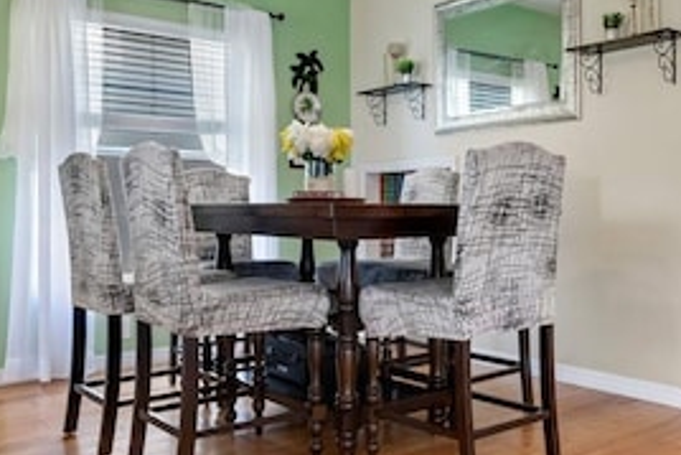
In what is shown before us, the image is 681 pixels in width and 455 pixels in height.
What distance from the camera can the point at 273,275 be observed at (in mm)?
3521

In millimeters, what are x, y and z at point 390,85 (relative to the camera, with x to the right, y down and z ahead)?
(345, -935, 4795)

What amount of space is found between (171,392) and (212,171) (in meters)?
1.09

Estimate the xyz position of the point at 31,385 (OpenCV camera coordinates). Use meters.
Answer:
(-1.51, 0.78, 4.05)

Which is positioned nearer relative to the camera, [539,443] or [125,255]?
[539,443]

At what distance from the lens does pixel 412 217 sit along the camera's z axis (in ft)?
7.88

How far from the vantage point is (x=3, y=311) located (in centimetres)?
411

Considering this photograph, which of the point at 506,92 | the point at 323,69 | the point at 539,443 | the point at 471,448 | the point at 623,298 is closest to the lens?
the point at 471,448

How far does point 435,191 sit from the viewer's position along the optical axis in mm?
3470

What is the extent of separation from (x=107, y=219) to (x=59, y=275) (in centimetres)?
147

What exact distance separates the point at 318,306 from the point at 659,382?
167cm

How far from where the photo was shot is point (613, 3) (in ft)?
11.0

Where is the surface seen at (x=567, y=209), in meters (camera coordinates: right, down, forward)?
(1.18, -0.09, 3.66)

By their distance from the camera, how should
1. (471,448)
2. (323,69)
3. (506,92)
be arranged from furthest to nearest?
(323,69) > (506,92) > (471,448)

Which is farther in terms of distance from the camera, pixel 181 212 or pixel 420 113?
pixel 420 113

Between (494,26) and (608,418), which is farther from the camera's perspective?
(494,26)

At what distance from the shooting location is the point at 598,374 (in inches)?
137

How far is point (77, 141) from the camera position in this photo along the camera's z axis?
4223 millimetres

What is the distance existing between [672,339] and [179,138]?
2.98m

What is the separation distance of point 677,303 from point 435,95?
2.04m

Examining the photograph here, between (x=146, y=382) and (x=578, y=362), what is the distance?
208cm

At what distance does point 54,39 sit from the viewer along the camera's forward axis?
409 centimetres

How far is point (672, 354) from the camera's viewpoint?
3129 mm
